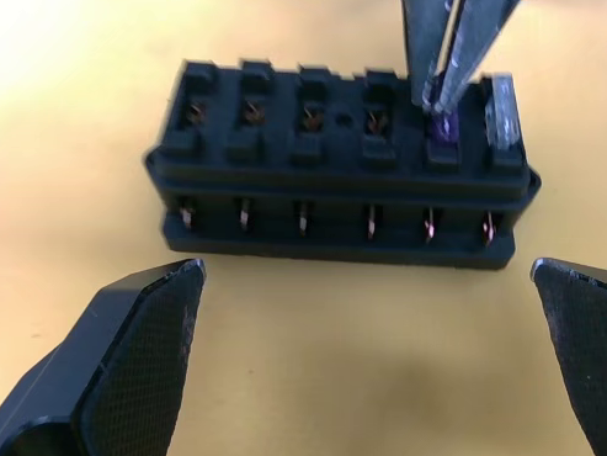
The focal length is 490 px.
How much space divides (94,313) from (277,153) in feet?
0.193

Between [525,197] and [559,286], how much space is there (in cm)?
2.8

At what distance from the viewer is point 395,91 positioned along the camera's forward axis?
0.393 feet

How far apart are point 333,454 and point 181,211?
0.069m

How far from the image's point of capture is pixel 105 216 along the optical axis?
5.54 inches

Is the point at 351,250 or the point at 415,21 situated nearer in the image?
the point at 415,21

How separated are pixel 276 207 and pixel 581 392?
0.076 m

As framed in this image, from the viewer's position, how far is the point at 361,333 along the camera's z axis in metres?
0.118

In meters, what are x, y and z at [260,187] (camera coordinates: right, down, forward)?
(-0.010, -0.010, 0.116)

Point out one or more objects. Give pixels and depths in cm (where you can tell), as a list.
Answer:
- clear fuse [504,115]
- purple fuse [445,130]: 11.1 cm

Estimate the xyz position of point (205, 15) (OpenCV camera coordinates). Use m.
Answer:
(-0.037, -0.080, 0.184)

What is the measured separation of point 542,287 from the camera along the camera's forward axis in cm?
9.5

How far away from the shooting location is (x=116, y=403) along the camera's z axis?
6.3 cm

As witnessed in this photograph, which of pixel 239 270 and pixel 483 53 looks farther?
pixel 239 270

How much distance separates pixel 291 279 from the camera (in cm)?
12.8

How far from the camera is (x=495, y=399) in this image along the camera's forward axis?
4.11 inches

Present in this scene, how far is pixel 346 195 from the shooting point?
4.51 inches
